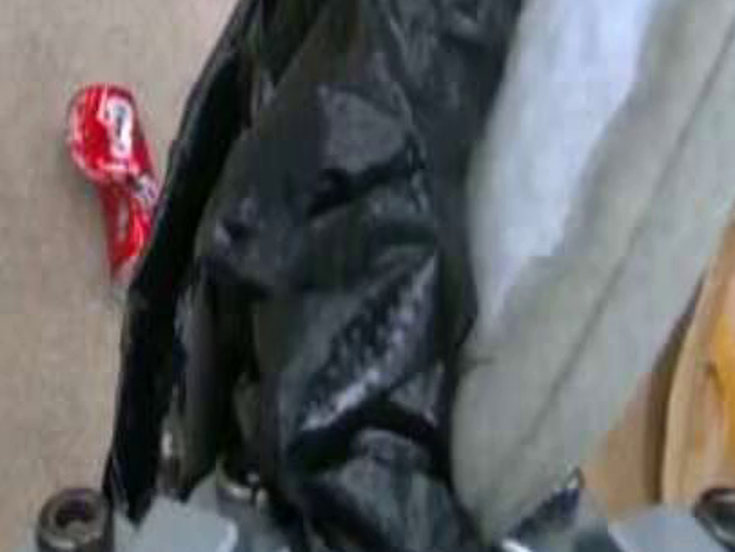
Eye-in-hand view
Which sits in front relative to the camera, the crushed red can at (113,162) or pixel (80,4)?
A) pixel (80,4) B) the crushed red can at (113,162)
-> B
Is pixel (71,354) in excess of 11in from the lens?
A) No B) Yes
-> B
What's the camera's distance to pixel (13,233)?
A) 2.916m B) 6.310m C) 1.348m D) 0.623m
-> D
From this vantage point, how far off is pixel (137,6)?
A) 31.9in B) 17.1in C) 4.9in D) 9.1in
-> A
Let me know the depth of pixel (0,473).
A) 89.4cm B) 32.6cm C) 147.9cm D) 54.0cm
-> D
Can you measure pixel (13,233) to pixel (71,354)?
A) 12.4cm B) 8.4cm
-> B
